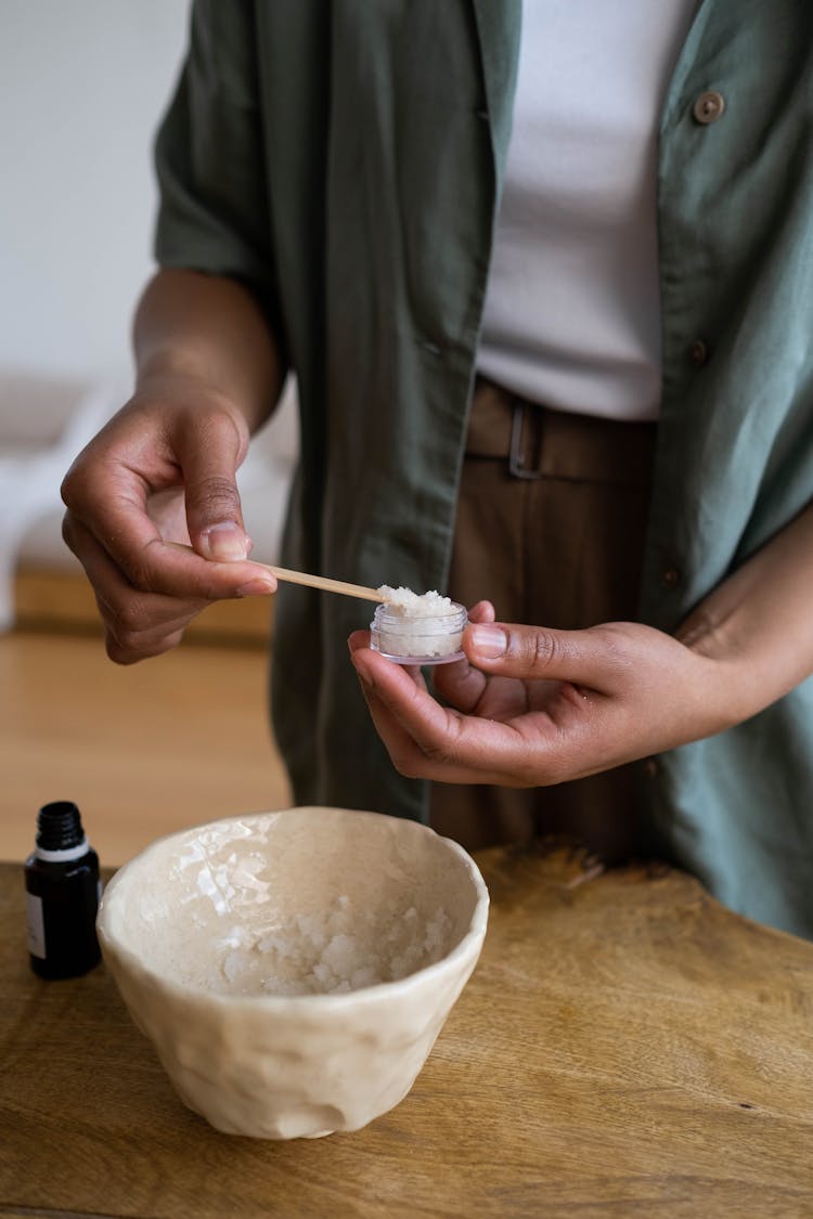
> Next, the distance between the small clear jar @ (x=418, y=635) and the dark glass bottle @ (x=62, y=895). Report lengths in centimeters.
18.5
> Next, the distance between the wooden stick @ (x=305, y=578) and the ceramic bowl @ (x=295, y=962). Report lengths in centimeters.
15.6
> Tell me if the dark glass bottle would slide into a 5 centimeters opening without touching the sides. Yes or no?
yes
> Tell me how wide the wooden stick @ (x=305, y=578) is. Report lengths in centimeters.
0.4
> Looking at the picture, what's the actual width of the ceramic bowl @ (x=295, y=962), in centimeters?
14.4
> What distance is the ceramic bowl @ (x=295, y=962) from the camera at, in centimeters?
69.8
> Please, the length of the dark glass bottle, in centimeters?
7.4
